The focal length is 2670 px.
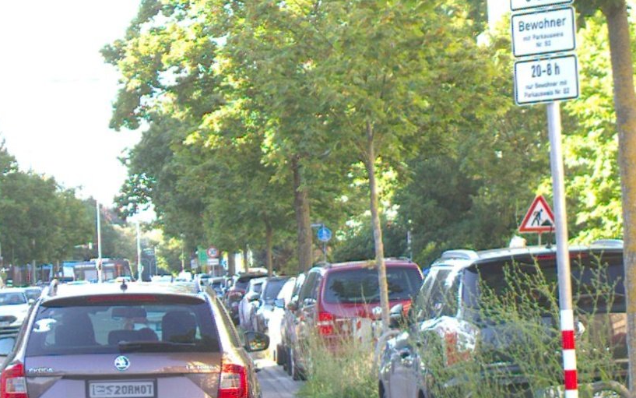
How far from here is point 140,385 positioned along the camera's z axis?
15.8 metres

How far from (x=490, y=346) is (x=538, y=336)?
15.9 inches

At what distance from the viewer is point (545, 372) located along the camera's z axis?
15585 millimetres

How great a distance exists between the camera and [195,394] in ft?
52.1

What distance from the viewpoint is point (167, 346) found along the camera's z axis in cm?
1593

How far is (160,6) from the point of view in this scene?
170 feet

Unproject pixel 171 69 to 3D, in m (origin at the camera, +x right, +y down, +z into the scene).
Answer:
(-2.75, -2.41, 50.13)

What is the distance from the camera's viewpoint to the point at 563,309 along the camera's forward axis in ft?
51.9

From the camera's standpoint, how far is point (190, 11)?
52.4 metres

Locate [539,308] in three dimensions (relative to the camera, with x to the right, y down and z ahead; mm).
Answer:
(1276, 630, 15473)

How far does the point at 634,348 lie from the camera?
1605 centimetres

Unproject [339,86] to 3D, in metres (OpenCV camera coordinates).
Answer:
(0.24, -1.25, 30.13)

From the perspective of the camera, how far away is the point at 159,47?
49.9 meters
